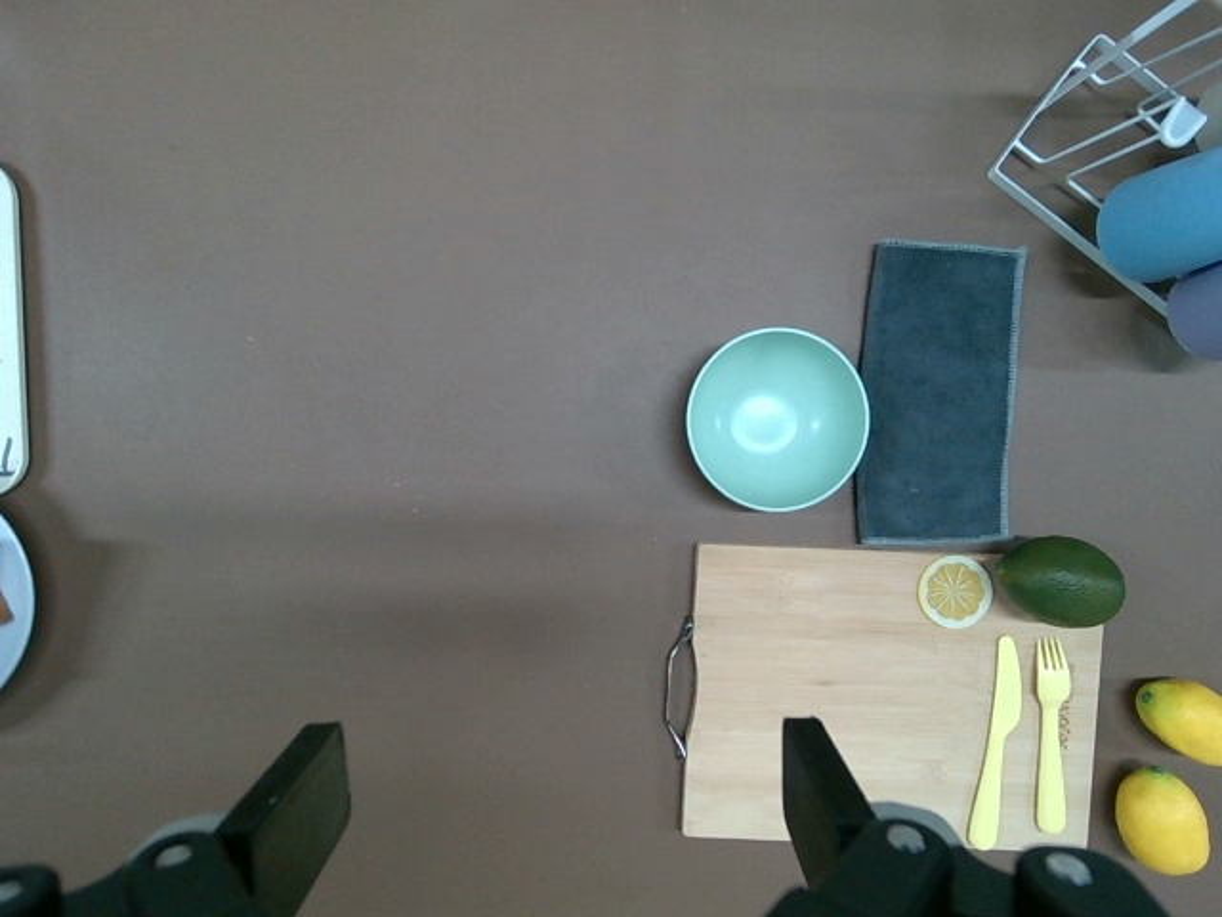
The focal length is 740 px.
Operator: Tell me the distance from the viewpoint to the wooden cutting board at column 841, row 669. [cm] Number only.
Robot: 58
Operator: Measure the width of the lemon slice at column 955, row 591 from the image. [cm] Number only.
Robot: 6
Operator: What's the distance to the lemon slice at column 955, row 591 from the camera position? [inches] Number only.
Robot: 23
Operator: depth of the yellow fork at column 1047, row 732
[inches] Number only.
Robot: 23
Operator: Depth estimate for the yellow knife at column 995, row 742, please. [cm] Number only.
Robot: 59
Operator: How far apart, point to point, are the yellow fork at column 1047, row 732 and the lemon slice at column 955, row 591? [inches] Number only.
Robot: 5
